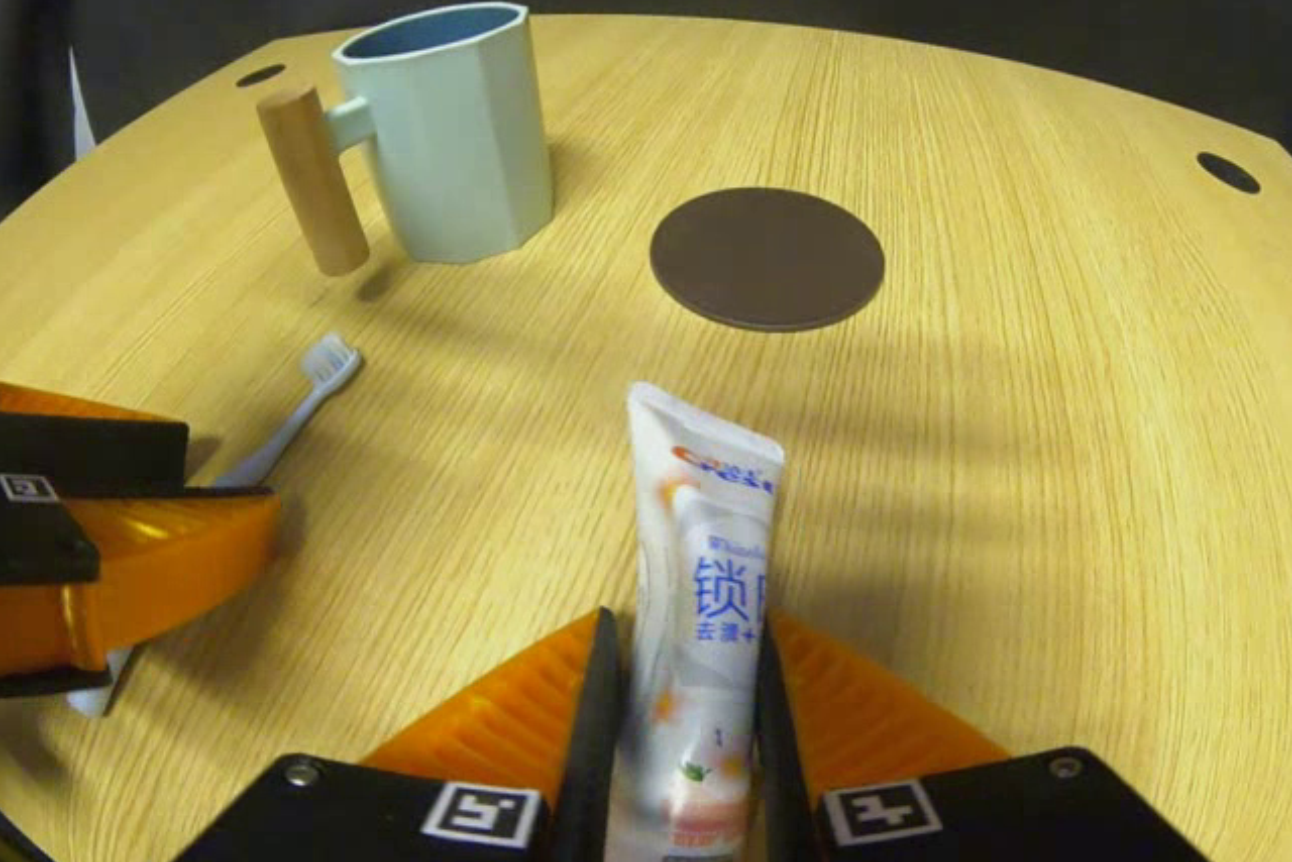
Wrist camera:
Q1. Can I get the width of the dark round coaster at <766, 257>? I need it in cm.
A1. 8.9 cm.

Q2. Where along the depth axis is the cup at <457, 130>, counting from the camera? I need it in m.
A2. 0.199 m.

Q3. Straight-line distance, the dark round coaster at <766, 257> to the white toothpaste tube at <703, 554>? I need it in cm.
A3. 14.3 cm.

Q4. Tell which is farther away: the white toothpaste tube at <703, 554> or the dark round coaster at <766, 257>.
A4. The dark round coaster.

